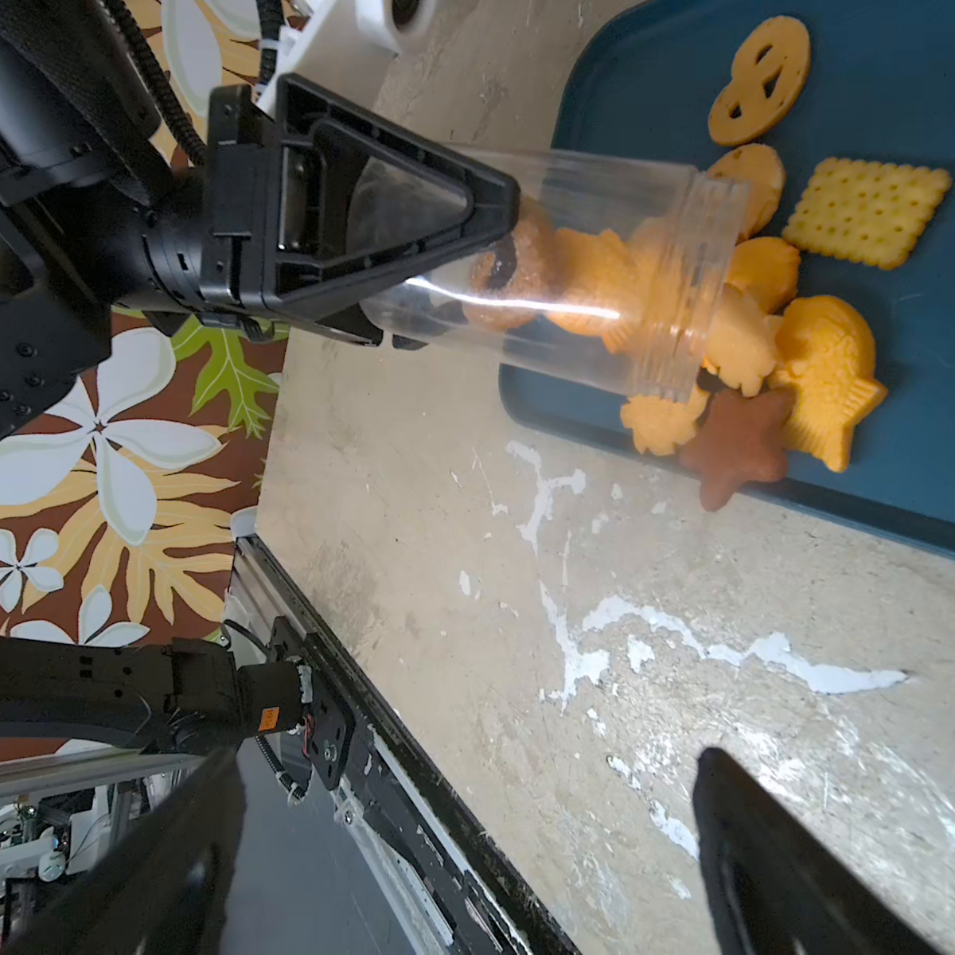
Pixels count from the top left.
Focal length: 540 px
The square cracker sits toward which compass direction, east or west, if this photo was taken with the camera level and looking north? east
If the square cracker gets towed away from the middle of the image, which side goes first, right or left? right
